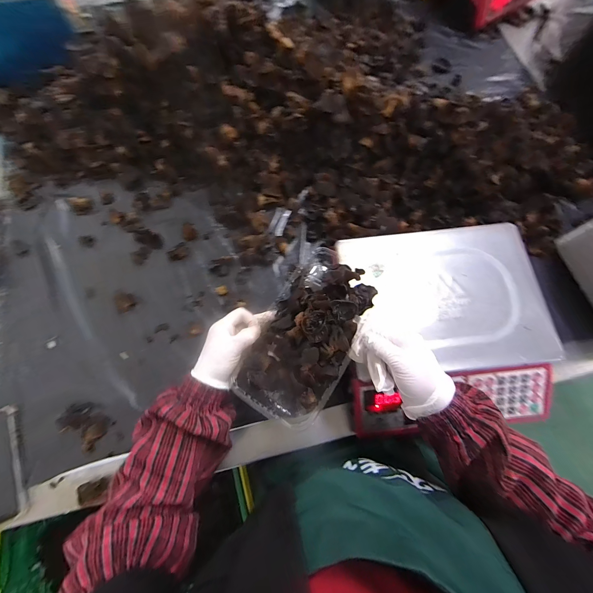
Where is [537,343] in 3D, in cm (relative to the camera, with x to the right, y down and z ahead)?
(35.1, 6.9, 40.6)

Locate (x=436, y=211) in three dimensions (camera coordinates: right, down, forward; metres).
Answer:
(0.286, -0.174, 0.572)

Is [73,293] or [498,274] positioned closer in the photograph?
[498,274]

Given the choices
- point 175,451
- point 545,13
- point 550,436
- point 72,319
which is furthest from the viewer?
point 550,436

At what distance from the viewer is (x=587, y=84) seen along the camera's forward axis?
2.161ft

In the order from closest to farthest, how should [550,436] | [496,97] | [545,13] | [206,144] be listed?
[206,144], [496,97], [545,13], [550,436]

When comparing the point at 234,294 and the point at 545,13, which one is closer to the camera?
the point at 234,294

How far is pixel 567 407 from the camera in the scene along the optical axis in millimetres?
1304

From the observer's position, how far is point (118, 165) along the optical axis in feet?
1.99

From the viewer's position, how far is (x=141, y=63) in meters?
0.51

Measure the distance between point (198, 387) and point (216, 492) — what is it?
0.60 metres

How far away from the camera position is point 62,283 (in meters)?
0.53

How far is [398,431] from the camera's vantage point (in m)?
0.42

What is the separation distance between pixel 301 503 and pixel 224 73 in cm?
69.2

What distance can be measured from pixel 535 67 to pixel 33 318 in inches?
52.76

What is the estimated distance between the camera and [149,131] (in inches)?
22.33

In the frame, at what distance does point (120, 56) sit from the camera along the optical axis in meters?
0.51

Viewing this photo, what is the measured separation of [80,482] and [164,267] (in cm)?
37.8

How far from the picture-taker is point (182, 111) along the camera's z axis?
544 mm

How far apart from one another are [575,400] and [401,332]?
4.935 ft

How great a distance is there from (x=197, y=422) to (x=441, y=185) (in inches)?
23.41

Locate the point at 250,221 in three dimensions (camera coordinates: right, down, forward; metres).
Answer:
(-0.095, -0.154, 0.572)
